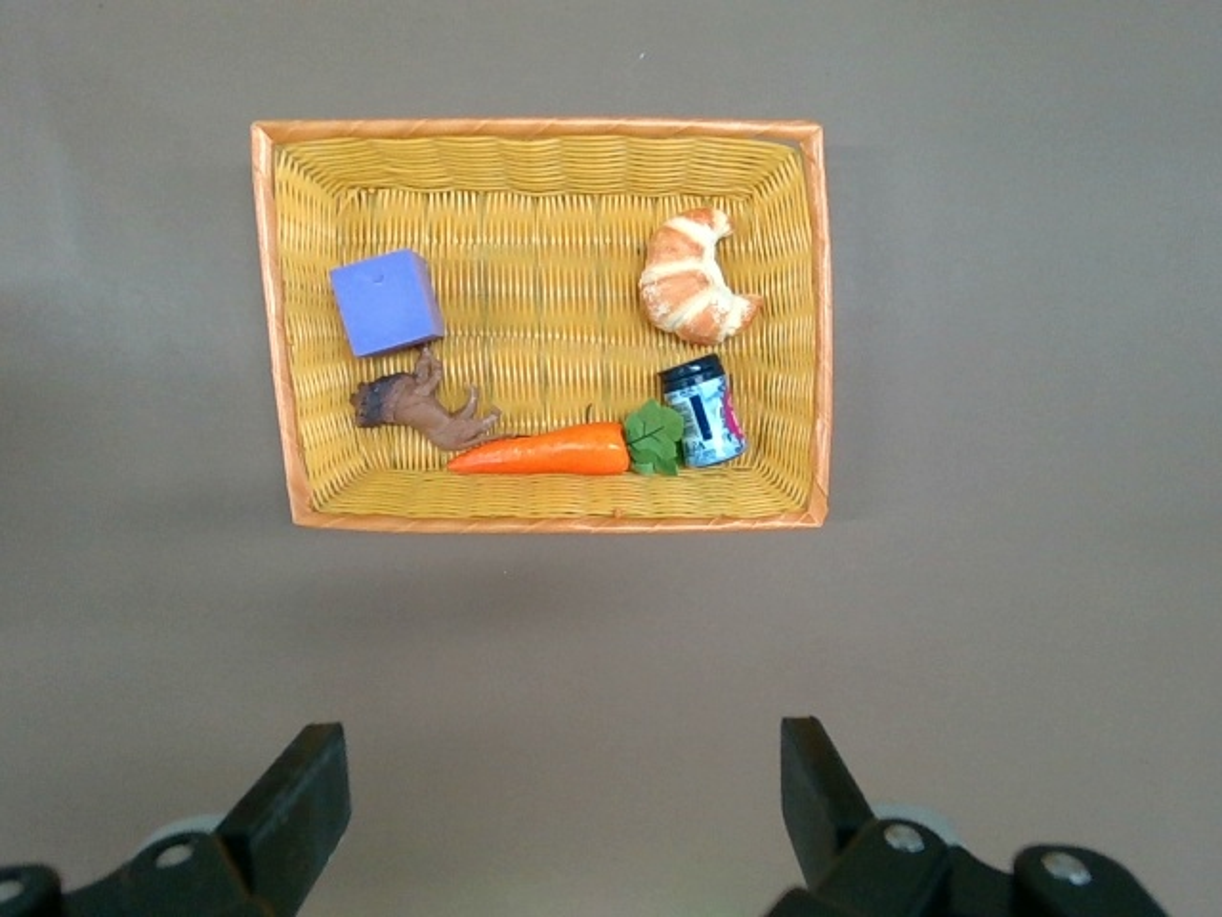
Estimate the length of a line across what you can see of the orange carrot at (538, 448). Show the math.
True size ≈ 11.8 cm
Opposite edges: (474, 448), (627, 448)
Size in the image = 627 - 474 = 153 px
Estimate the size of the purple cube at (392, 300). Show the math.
True size ≈ 6.4 cm
Opposite edges: (343, 315), (433, 289)
Size in the image = sqrt((433 - 343)^2 + (315 - 289)^2) = 94 px
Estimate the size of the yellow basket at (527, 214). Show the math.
True size ≈ 38.7 cm
Opposite edges: (270, 325), (829, 325)
Size in the image = 829 - 270 = 559 px
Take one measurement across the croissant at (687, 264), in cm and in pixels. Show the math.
True size ≈ 9.5 cm
Opposite edges: (669, 221), (720, 342)
Size in the image = sqrt((720 - 669)^2 + (342 - 221)^2) = 131 px
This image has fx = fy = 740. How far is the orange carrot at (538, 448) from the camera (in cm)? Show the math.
Distance from the camera = focal length * true size / size in the image = 740 * 11.8 / 153 = 57.1 cm
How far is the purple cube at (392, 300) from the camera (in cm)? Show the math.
Distance from the camera = focal length * true size / size in the image = 740 * 6.4 / 94 = 50.4 cm
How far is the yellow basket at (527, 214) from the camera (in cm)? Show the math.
Distance from the camera = focal length * true size / size in the image = 740 * 38.7 / 559 = 51.2 cm
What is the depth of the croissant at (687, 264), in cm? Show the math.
Distance from the camera = focal length * true size / size in the image = 740 * 9.5 / 131 = 53.7 cm
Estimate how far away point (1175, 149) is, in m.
0.562
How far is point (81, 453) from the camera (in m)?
0.576
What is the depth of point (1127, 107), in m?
0.558
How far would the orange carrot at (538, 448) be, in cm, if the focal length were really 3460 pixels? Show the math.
Distance from the camera = focal length * true size / size in the image = 3460 * 11.8 / 153 = 266.8 cm
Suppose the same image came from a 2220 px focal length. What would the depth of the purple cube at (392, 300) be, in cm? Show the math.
Distance from the camera = focal length * true size / size in the image = 2220 * 6.4 / 94 = 151.1 cm
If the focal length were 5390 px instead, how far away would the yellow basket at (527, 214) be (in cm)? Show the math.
Distance from the camera = focal length * true size / size in the image = 5390 * 38.7 / 559 = 373.2 cm
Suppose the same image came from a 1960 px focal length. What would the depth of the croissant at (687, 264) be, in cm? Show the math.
Distance from the camera = focal length * true size / size in the image = 1960 * 9.5 / 131 = 142.1 cm
